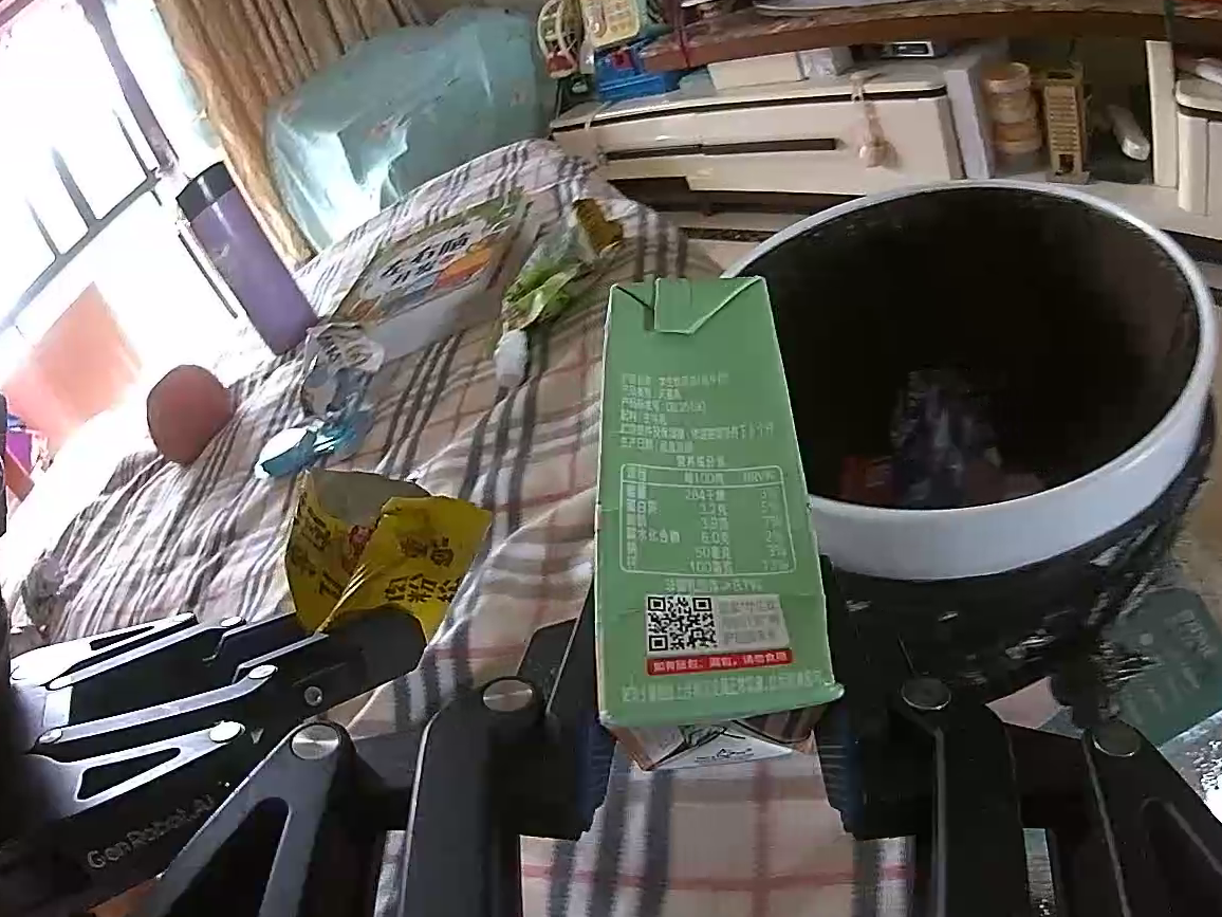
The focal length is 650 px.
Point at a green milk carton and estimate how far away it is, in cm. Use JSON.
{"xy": [711, 482], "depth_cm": 9.9}
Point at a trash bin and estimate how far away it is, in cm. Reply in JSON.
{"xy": [1002, 525], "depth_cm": 14.9}
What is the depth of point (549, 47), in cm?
157.2
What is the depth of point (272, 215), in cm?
191.8
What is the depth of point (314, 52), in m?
1.887
